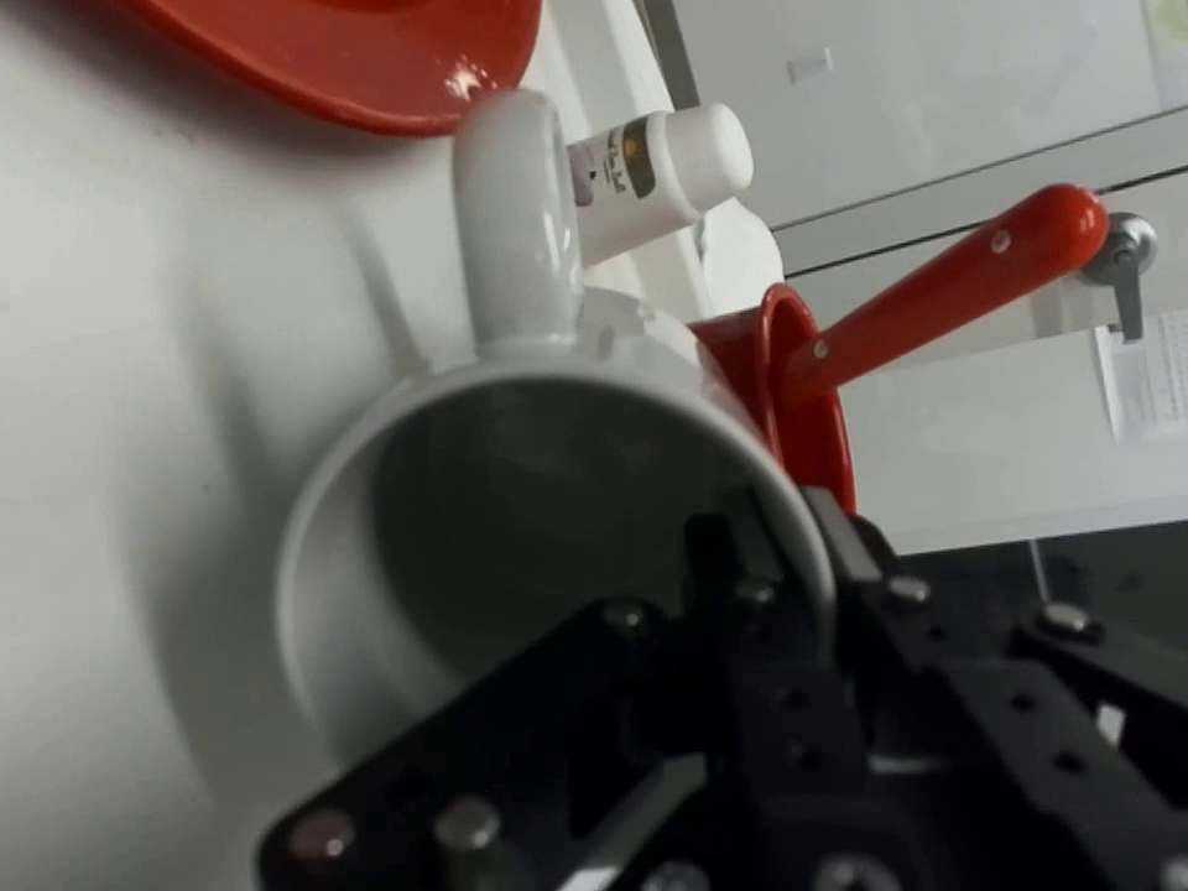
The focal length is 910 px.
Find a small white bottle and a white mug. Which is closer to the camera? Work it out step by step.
Small white bottle: pixel (661, 168), depth ≈ 27.4 cm
White mug: pixel (501, 496), depth ≈ 19.7 cm
Compare the depths: 19.7 < 27.4
Closer: white mug
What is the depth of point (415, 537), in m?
0.185
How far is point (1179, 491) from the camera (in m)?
2.877
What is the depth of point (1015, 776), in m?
0.088
